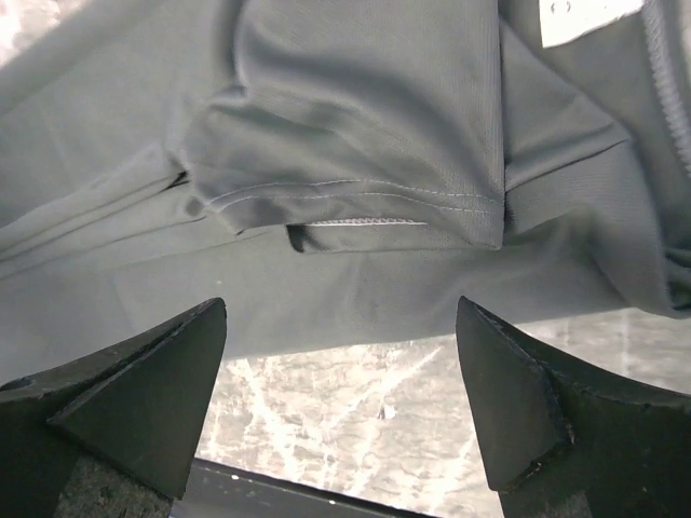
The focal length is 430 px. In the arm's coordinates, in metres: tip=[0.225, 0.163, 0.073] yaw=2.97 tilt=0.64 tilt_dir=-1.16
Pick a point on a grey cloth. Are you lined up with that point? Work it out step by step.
Grey cloth: at (306, 113)
Going straight down, the gripper lands at: (396, 250)
Offset right in the image ≈ -0.045 m
Offset up in the image ≈ 0.063 m
Image right, in the arm's axes = (cos(yaw), sin(yaw)) = (cos(2.97), sin(2.97)) = (-0.985, 0.171)
Image up, in the arm's axes = (-sin(yaw), cos(yaw)) = (-0.171, -0.985)
Move = offset right × image right + offset up × image up = -0.045 × (-0.985, 0.171) + 0.063 × (-0.171, -0.985) = (0.034, -0.070) m
Goal = tip + move = (0.225, 0.163) + (0.034, -0.070) = (0.259, 0.093) m
Length of the move = √(0.034² + (-0.070)²) = 0.078 m
Lined up (within 0.02 m)? 0.078 ≥ 0.02, so no
